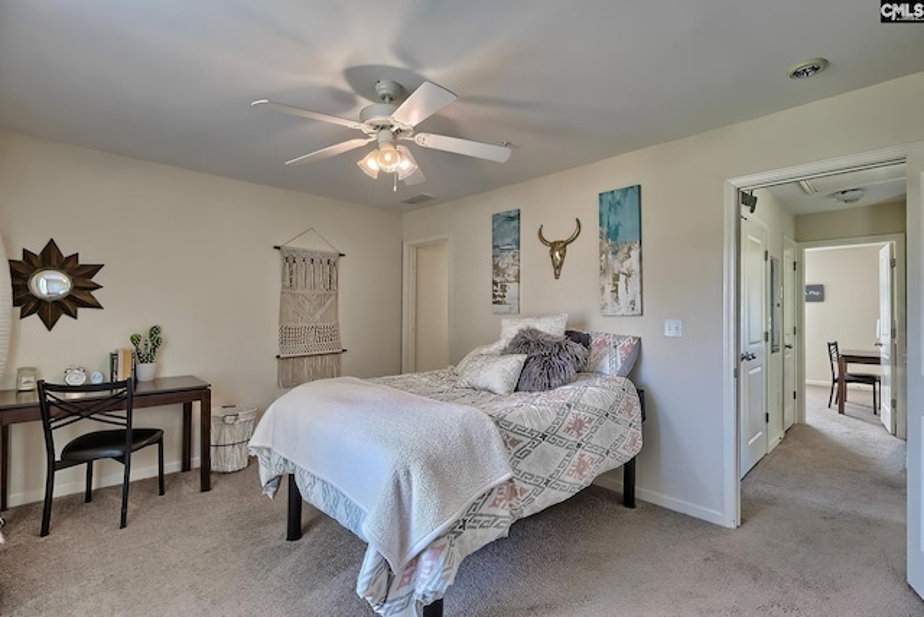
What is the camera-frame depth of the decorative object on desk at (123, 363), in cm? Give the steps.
Edge pixels: (122, 348), (122, 381)
Actual size parallel to the image plane ≈ 23.1 cm
Apparent size = 381 - 348 = 33 px
Focal length ≈ 450 px
Distance from the camera = focal length × actual size / apparent size = 450 × 23.1 / 33 = 315.0 cm
